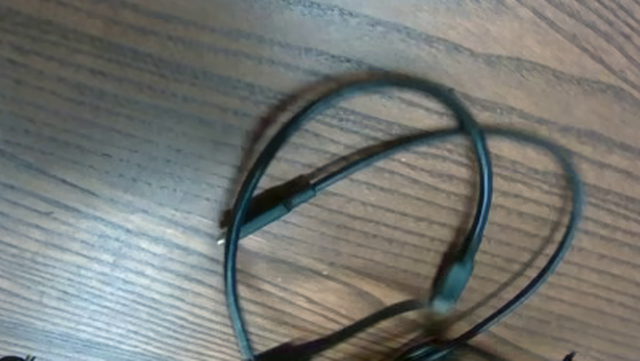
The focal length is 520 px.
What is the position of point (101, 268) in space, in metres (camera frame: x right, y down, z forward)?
(-0.085, 0.034, 0.196)

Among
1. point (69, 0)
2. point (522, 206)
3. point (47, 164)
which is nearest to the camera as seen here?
point (69, 0)

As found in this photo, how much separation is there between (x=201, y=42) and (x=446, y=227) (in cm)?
12.7

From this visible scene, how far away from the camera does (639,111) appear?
0.220 m

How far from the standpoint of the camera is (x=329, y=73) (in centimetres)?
18.1

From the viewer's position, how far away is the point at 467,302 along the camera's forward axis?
25.1cm

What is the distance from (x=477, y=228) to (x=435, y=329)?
60 millimetres

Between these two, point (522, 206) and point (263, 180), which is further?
point (522, 206)

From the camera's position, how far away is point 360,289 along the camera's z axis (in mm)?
232

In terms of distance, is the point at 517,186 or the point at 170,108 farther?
the point at 517,186

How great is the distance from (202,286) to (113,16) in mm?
109

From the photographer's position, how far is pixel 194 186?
0.622 feet

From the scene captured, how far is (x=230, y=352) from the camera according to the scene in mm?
232

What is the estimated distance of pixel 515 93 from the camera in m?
0.203

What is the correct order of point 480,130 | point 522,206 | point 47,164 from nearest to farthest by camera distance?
point 47,164 → point 480,130 → point 522,206

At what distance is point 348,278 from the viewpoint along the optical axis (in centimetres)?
22.7

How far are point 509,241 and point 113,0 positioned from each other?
0.188 m

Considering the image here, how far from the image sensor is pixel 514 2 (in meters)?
0.185

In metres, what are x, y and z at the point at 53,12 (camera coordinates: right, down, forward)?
(-0.079, -0.050, 0.153)

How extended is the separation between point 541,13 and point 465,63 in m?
0.031

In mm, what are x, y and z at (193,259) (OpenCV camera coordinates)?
(-51, 31, 204)

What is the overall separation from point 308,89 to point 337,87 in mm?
10

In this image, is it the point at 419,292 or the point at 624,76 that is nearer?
the point at 624,76
